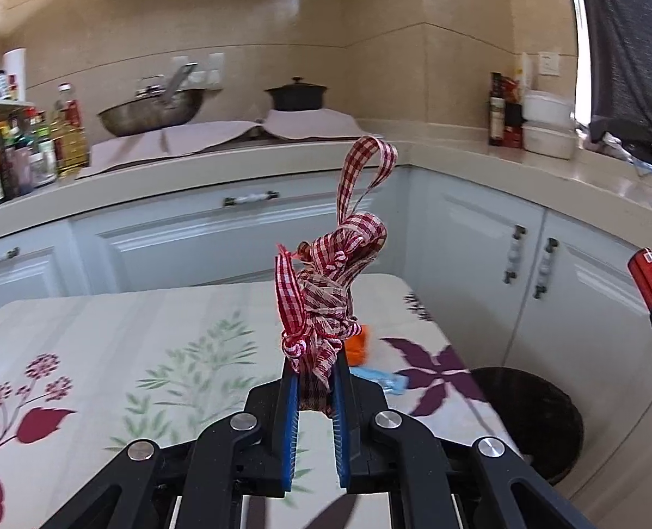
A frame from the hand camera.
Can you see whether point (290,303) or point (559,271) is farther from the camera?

point (559,271)

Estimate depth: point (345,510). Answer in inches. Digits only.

7.5

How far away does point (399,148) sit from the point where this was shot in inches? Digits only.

30.5

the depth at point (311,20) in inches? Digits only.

41.5

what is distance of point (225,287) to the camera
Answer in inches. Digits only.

19.4

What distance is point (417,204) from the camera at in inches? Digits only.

33.0

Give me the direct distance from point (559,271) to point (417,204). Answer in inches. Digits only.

16.7

